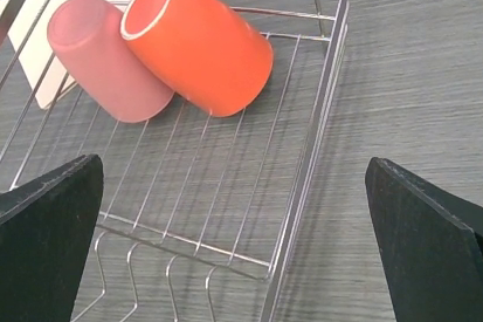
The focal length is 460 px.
If I widen the canvas only on the side where the pink cup at pixel column 87, row 40 lies relative to the gripper, do I extend the right or left edge?
(A) left (B) right
(A)
If a spotlight sweeping sideways lit the orange cup at pixel column 204, row 50 first and then the pink cup at pixel column 87, row 40, which way was it moving, right or left?
(A) left (B) right
(A)
